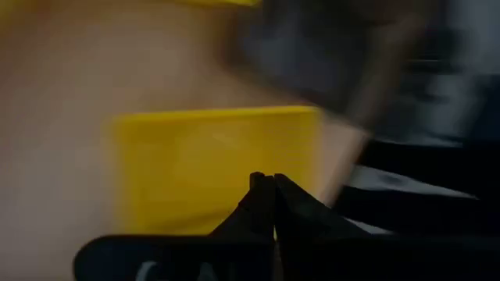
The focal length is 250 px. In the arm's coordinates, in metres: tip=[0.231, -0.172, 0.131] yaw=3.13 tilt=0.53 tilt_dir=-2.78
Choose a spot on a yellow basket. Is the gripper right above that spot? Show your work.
Yellow basket: at (191, 152)
Going straight down, the gripper lands at: (189, 142)
Error right in the picture: about 0.002 m
Error up in the picture: about -0.010 m
Picture right, in the arm's axes = (cos(yaw), sin(yaw)) = (cos(3.13), sin(3.13)) = (-1.000, 0.012)
Picture up, in the arm's axes = (-sin(yaw), cos(yaw)) = (-0.012, -1.000)
Move = error right * picture right + error up * picture up = 0.002 * (-1.000, 0.012) + (-0.010) * (-0.012, -1.000) = (-0.002, 0.010) m
Goal = tip + move = (0.231, -0.172) + (-0.002, 0.010) = (0.229, -0.162) m
Length of the move = sqrt((-0.002)^2 + 0.010^2) = 0.010 m
Lined up (within 0.02 m)? 0.010 < 0.02, so yes
